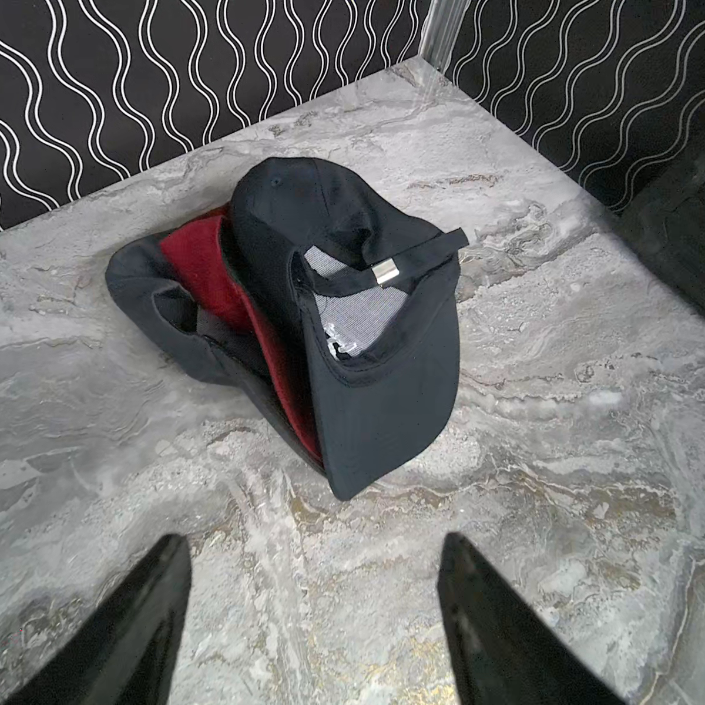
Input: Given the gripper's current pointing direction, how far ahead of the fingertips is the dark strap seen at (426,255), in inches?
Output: 10.0 inches
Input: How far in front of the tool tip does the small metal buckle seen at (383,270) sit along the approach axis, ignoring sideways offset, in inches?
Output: 9.9 inches
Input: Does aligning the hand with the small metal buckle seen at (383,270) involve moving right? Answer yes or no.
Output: yes
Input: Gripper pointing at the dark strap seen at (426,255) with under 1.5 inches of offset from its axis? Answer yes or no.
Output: no
